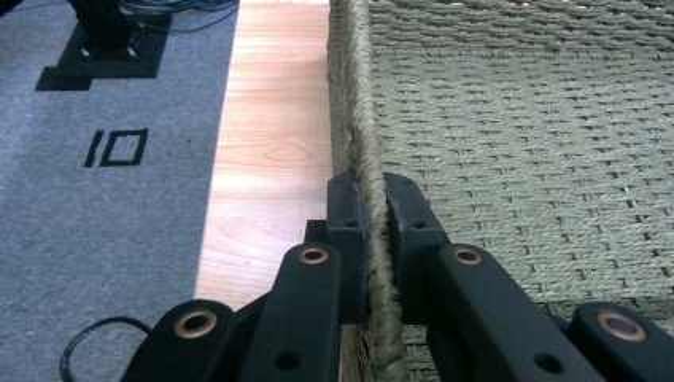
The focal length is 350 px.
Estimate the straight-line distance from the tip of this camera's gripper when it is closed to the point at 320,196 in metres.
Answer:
0.102

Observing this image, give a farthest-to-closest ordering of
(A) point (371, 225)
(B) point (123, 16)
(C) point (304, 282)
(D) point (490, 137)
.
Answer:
1. (B) point (123, 16)
2. (D) point (490, 137)
3. (A) point (371, 225)
4. (C) point (304, 282)

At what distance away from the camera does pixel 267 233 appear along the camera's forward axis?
0.201m

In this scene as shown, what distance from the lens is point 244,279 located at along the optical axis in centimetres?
18.7

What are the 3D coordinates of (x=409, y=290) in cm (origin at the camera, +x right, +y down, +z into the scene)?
(1.7, 2.3, 8.0)

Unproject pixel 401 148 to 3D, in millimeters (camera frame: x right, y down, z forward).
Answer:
(43, -28, 229)

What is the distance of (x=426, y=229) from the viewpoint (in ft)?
0.257

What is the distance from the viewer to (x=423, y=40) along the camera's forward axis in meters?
0.271

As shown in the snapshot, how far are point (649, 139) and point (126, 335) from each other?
0.898 m

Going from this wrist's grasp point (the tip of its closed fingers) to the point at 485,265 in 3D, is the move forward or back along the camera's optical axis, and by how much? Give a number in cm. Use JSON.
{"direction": "back", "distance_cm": 4.4}

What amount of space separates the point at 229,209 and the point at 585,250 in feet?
0.686

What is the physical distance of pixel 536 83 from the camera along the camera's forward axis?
0.263 metres

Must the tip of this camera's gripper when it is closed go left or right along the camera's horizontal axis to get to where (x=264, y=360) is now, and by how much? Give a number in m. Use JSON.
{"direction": "left", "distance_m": 0.020}

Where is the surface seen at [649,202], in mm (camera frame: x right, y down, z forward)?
(198, 7, 217)

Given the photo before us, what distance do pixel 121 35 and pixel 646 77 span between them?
1.317 meters

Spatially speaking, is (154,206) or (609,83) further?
(154,206)

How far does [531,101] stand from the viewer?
0.254 metres

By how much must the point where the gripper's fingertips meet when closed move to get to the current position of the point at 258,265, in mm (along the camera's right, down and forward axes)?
(-53, 33, 78)

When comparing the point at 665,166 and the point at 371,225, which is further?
the point at 665,166

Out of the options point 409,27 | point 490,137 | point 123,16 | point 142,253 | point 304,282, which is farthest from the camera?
point 123,16

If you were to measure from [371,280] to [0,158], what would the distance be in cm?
125.4

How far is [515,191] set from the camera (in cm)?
21.5

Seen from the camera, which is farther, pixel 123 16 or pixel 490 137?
pixel 123 16

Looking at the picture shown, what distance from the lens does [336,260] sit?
7.3 centimetres

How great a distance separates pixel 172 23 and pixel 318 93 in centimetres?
124.9

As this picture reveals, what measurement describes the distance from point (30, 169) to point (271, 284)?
3.523 feet

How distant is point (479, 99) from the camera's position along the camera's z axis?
0.255 meters
